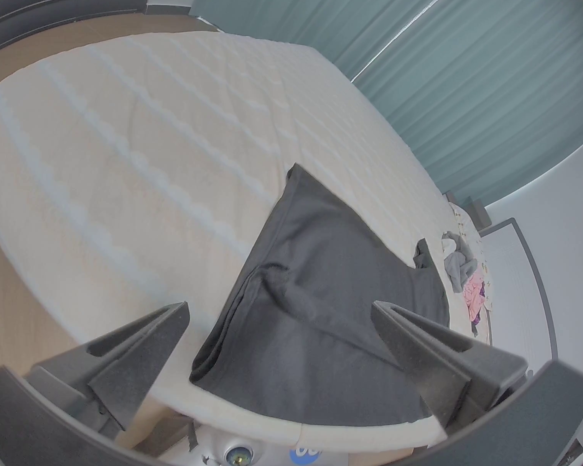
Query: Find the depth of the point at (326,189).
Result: 0.296 m
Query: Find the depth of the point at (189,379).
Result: 0.128 m
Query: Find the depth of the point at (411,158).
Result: 1.009 m
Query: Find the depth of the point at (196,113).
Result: 0.221 m
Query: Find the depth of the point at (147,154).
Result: 0.163 m
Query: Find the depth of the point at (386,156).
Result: 0.650 m
